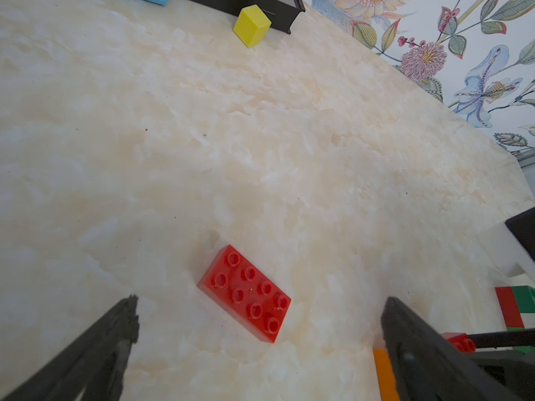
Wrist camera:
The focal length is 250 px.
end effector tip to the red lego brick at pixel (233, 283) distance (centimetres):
8.8
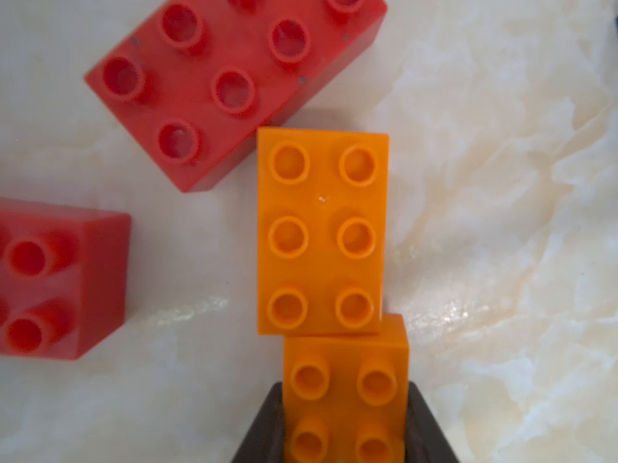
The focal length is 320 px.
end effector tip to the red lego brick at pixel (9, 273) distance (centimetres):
8.9
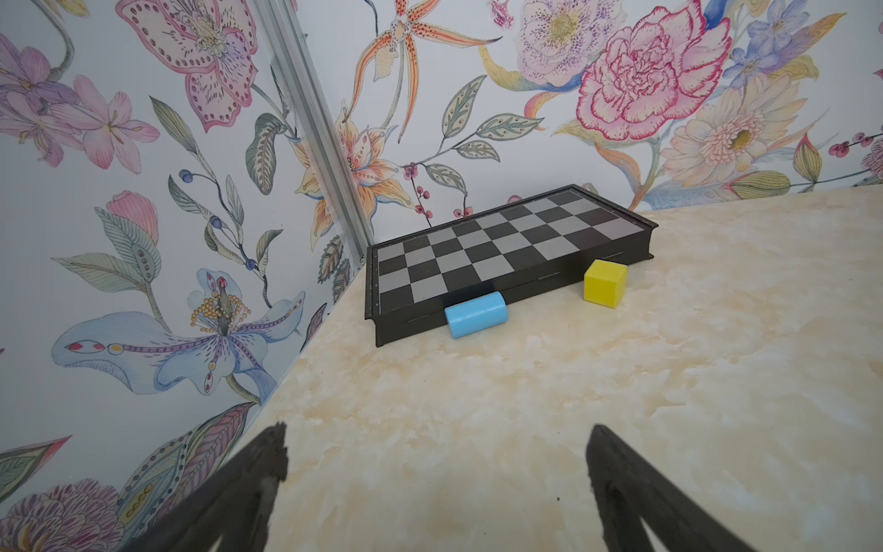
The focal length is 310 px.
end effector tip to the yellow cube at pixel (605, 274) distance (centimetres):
25.3
